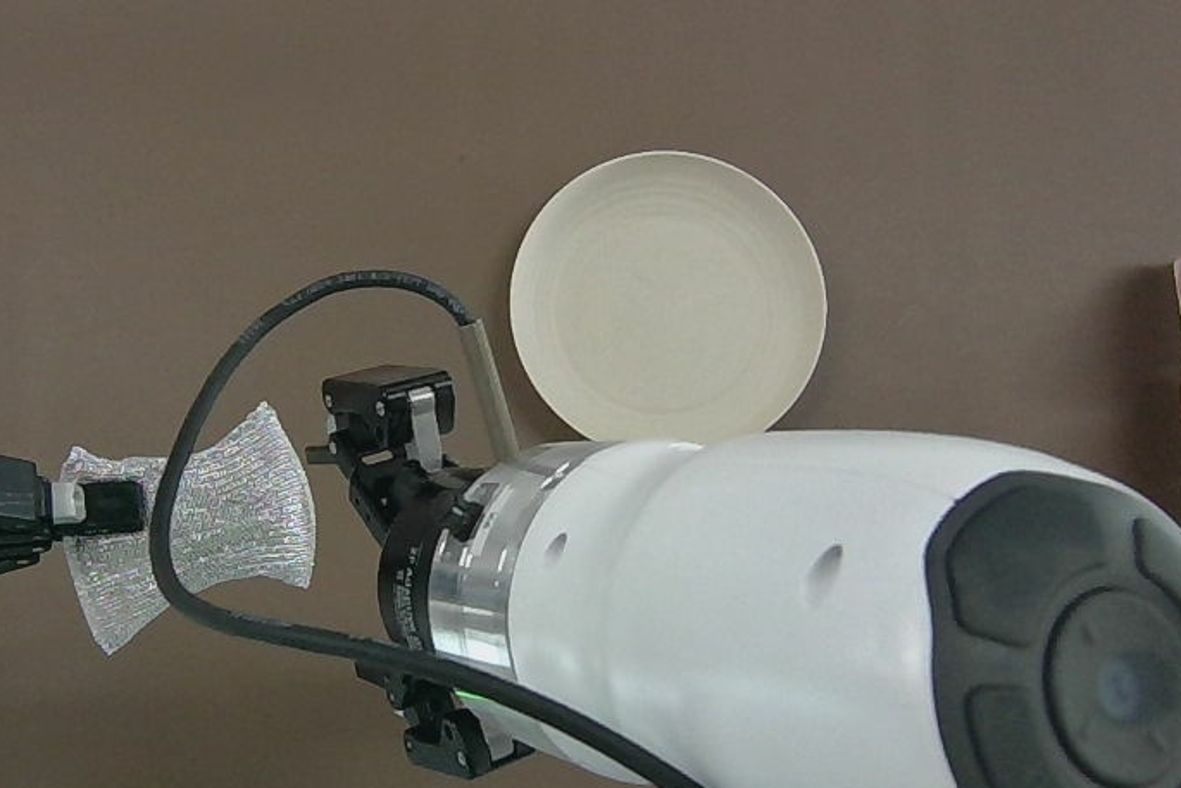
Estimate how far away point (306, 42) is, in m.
0.889
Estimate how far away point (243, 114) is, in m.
0.883
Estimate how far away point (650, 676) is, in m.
0.236
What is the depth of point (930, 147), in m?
0.883
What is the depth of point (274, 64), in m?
0.887
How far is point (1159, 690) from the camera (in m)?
0.201
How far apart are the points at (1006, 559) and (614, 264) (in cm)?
67.8
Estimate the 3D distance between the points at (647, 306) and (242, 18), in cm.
36.7
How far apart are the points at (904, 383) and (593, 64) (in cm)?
32.3
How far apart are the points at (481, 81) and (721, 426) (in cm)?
30.7
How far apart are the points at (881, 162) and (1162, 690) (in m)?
0.742
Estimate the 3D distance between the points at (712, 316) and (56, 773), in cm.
56.0
